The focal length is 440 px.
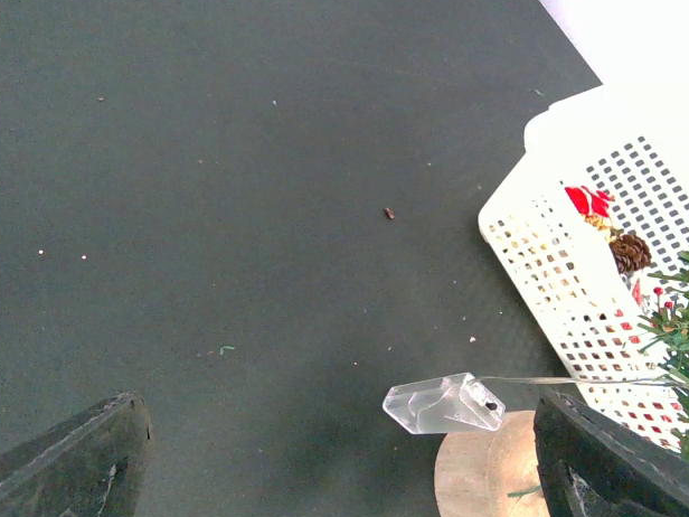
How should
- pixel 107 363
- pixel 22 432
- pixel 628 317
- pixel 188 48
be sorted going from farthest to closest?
1. pixel 188 48
2. pixel 628 317
3. pixel 107 363
4. pixel 22 432

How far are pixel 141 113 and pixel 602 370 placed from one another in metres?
0.39

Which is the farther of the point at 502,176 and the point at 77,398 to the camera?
the point at 502,176

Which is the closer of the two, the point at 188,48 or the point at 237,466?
the point at 237,466

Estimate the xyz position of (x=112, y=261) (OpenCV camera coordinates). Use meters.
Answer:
(-0.134, 0.002, 0.251)

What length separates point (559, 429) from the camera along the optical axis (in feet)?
0.28

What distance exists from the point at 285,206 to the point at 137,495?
0.24m

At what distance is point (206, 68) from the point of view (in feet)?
1.08

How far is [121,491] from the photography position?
0.272ft

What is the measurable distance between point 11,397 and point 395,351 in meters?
0.22

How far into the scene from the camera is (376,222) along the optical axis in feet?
1.15

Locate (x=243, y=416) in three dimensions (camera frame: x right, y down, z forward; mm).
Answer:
(-59, 92, 253)

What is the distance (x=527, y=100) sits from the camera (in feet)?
1.72

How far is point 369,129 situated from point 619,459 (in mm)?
350

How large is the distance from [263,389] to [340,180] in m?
0.17

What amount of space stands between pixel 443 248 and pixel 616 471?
312 millimetres

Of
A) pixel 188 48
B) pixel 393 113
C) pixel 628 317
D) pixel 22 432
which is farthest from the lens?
pixel 393 113

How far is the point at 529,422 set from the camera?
0.26m

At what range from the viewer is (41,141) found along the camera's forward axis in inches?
10.15

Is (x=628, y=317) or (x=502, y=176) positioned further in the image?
(x=502, y=176)

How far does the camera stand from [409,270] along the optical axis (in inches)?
13.71

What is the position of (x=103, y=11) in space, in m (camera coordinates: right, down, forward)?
(-0.170, -0.174, 0.308)

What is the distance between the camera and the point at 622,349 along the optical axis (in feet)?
1.03
